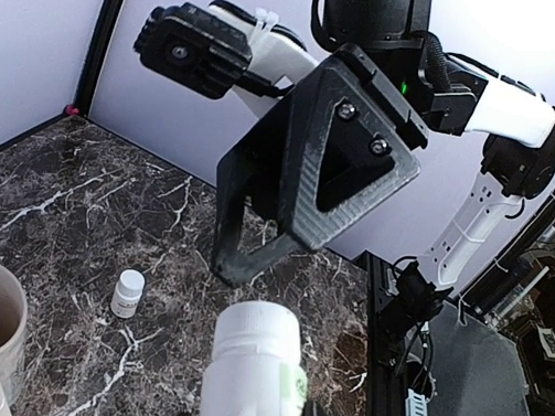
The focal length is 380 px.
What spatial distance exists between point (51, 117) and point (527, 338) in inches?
131.55

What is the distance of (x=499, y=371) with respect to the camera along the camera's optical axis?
2.372 ft

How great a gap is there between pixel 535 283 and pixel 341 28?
90.5 cm

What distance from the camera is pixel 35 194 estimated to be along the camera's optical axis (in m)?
0.491

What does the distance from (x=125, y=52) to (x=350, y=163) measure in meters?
0.712

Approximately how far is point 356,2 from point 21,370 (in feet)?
1.244

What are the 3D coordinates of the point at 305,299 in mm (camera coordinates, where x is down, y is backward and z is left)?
(150, -612, -47)

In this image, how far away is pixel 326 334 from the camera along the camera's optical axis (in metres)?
0.571

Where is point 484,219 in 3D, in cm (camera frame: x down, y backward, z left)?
(1.2, -47.3, -28.8)

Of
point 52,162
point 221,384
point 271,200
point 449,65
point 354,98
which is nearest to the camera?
point 221,384

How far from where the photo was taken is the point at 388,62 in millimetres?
240

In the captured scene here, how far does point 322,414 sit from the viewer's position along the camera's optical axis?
84 millimetres

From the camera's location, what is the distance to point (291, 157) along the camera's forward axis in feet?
0.464

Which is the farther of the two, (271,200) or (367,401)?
(367,401)

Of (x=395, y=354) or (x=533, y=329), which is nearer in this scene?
(x=395, y=354)

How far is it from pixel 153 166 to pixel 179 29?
57.6 cm

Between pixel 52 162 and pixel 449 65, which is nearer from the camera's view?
pixel 449 65

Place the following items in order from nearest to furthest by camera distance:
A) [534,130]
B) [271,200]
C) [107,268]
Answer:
1. [271,200]
2. [534,130]
3. [107,268]

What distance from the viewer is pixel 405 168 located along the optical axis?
0.163m

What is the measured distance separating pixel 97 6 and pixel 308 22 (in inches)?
16.45

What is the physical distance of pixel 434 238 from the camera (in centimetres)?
80.9

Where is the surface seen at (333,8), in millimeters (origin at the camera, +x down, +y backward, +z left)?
(-123, -211, -37)

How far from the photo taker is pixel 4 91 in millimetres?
493
